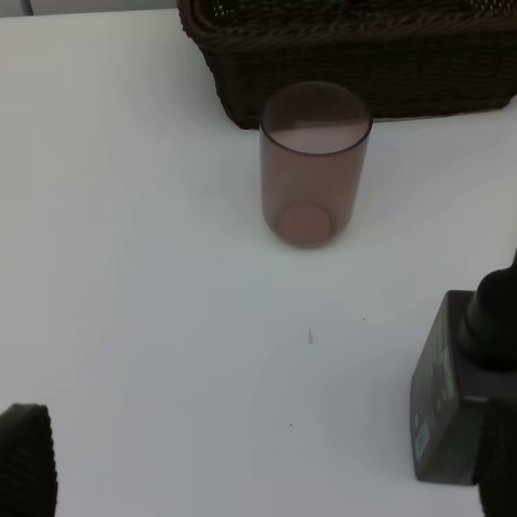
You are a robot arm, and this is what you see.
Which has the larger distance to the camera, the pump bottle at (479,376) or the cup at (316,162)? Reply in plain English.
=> Seen from the camera, of the pump bottle at (479,376) and the cup at (316,162) the further one is the cup.
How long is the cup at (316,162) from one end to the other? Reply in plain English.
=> The longest measurement of the cup at (316,162) is around 10.5 centimetres.
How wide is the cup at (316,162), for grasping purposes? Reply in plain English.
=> Width-wise, the cup at (316,162) comes in at 6.1 centimetres.
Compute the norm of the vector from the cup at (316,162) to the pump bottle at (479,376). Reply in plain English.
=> Between the cup at (316,162) and the pump bottle at (479,376), the distance is 15.4 centimetres.
